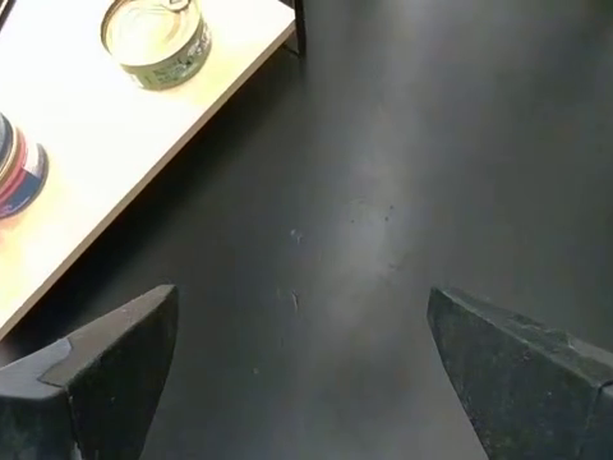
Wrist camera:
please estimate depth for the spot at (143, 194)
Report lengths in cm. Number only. 35.8
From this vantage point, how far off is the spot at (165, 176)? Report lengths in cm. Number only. 36.1
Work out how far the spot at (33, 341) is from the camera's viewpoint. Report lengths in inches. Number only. 12.8
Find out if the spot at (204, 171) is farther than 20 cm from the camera yes
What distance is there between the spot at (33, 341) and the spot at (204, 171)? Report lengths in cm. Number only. 20.3
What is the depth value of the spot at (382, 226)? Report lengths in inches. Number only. 13.1
